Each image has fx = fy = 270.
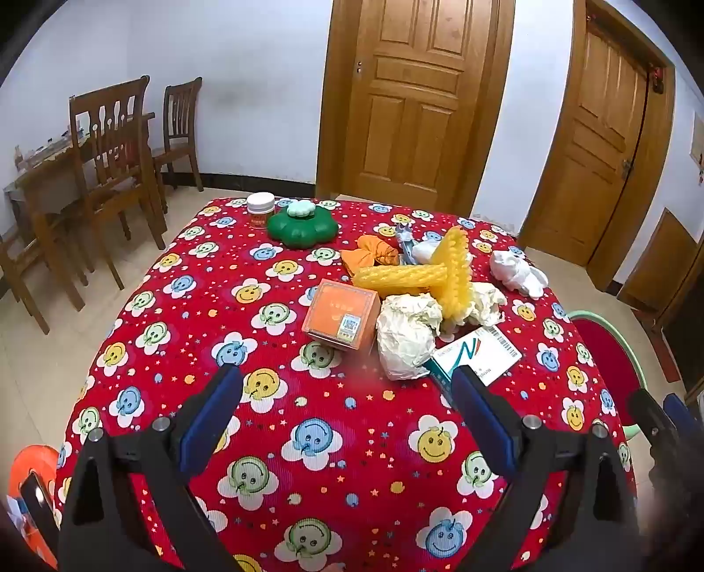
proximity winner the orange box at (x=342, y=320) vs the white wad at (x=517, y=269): The orange box.
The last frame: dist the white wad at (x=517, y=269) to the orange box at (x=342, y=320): 243 mm.
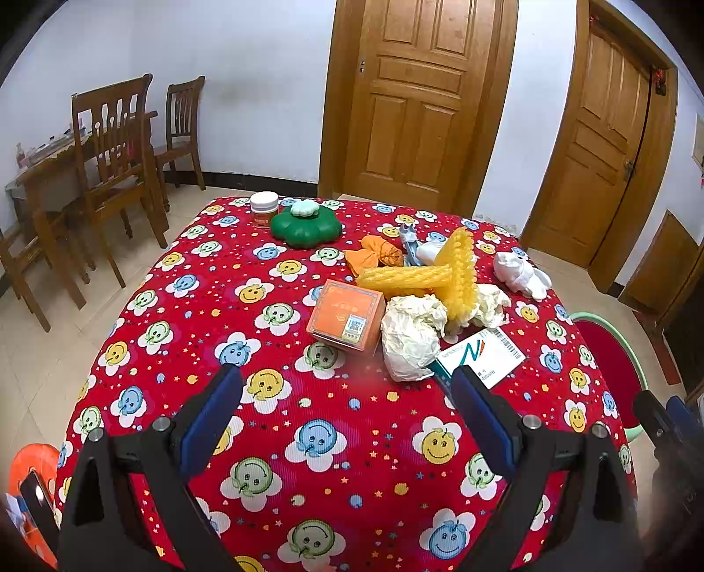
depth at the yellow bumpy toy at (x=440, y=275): 210 mm.
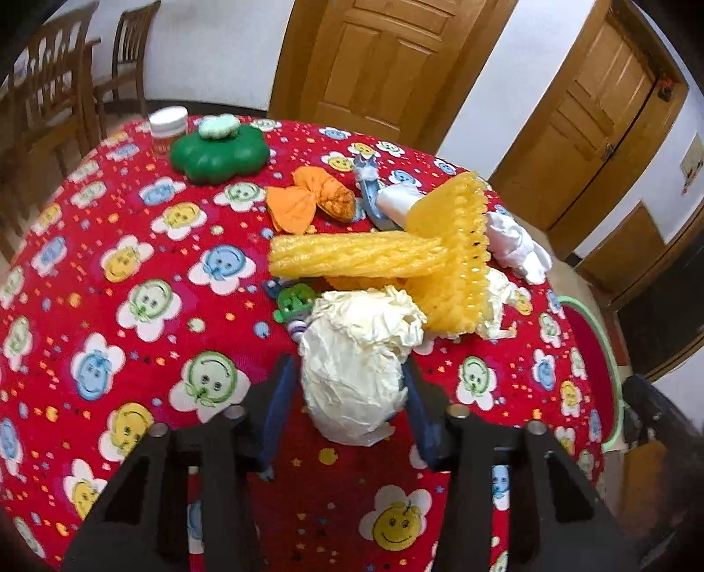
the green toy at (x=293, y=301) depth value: 136 mm.
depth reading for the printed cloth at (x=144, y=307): 121 mm.
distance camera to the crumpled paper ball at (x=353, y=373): 92 mm.
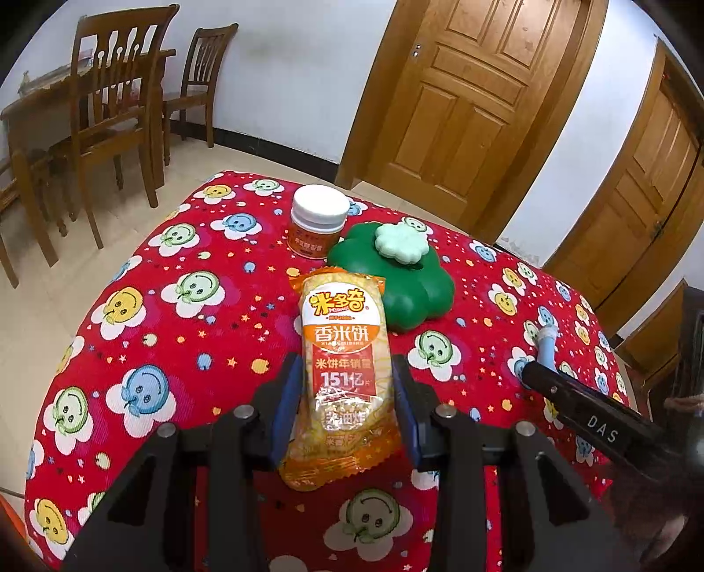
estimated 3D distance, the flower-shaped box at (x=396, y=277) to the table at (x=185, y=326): 132 mm.
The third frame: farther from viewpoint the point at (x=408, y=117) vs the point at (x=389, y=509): The point at (x=408, y=117).
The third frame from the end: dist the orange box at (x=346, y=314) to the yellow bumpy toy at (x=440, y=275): 85 mm.
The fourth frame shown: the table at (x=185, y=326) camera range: 131 mm.
